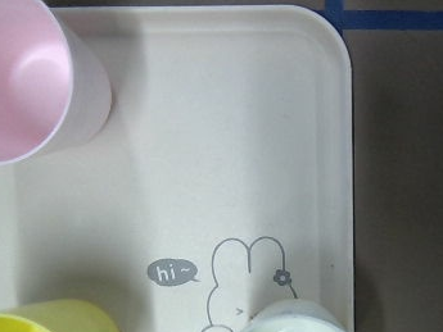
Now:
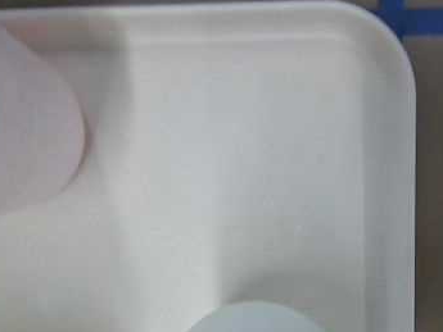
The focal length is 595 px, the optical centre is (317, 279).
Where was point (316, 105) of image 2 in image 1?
[280, 78]
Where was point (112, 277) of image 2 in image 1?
[131, 202]
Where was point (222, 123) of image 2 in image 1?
[213, 90]
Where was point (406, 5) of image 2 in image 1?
[344, 8]
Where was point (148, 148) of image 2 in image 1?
[158, 107]
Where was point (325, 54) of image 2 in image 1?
[287, 41]
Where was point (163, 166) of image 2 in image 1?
[169, 120]
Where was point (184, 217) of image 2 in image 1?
[184, 158]
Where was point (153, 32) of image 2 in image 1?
[162, 22]
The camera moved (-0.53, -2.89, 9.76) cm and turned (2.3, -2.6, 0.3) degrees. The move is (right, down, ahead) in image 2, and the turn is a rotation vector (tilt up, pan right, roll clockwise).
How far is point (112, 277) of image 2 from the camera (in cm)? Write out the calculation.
Match in image 1: (131, 202)
Lens distortion: small
Corrected for the turn = (131, 202) rotated by (-2.3, 2.6, -0.3) degrees = (161, 228)
Shift in x = 161 - 112 = 49 px
Pixels from centre = 161 - 317 = -156 px
Depth = (focal length * move right - pixels from centre * move ahead) / shift = (595 * (-0.53) - (-156) * 9.76) / 49 = (-315.35 - (-1522.56)) / 49 = 1207.21 / 49 = 24.6 cm
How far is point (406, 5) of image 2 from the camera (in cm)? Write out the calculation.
Match in image 1: (344, 8)
Lens distortion: small
Corrected for the turn = (344, 8) rotated by (-2.3, 2.6, -0.3) degrees = (369, 35)
Shift in x = 369 - 406 = -37 px
Pixels from centre = 369 - 317 = 52 px
Depth = (focal length * move right - pixels from centre * move ahead) / shift = (595 * (-0.53) - 52 * 9.76) / (-37) = (-315.35 - 507.52) / (-37) = -822.87 / (-37) = 22.2 cm
